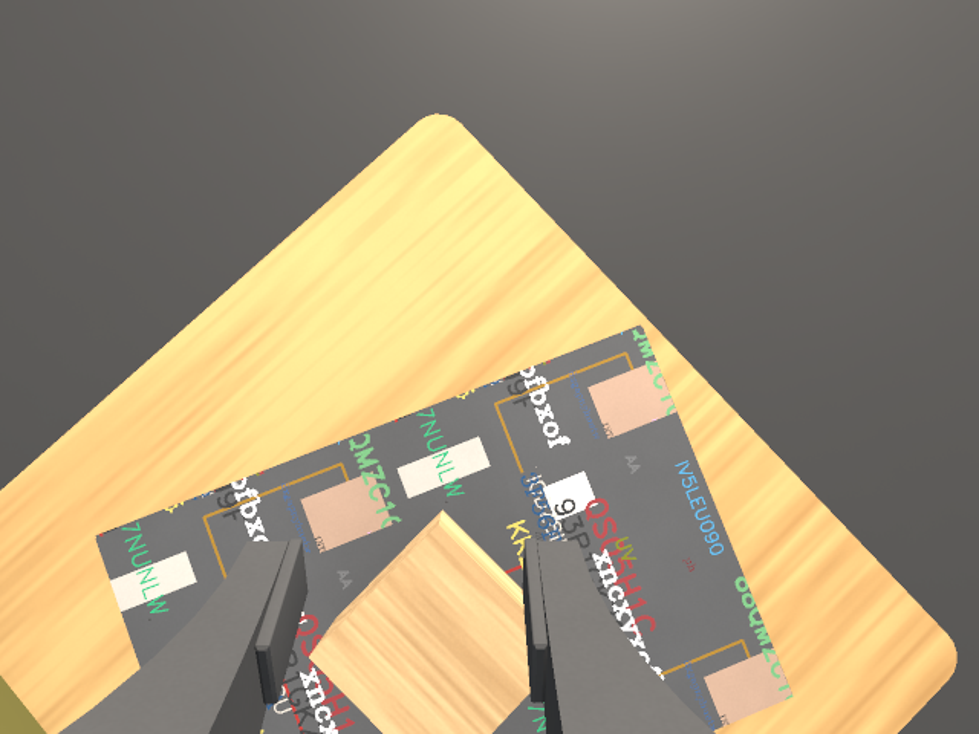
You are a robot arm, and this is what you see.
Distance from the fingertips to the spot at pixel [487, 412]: 0.132 m.
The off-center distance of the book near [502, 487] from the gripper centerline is 0.018 m right.
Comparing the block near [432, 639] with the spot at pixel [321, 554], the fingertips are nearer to the block near [432, 639].
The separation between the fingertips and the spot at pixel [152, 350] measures 0.175 m.
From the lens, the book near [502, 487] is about 0.261 m away.
